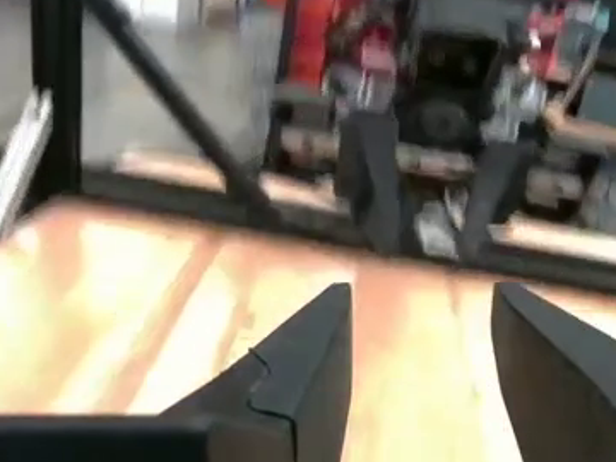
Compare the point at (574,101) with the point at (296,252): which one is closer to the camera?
the point at (296,252)

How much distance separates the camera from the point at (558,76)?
around 2127 millimetres

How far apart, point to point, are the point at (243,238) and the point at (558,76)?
around 1979 millimetres

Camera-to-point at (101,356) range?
around 402 millimetres

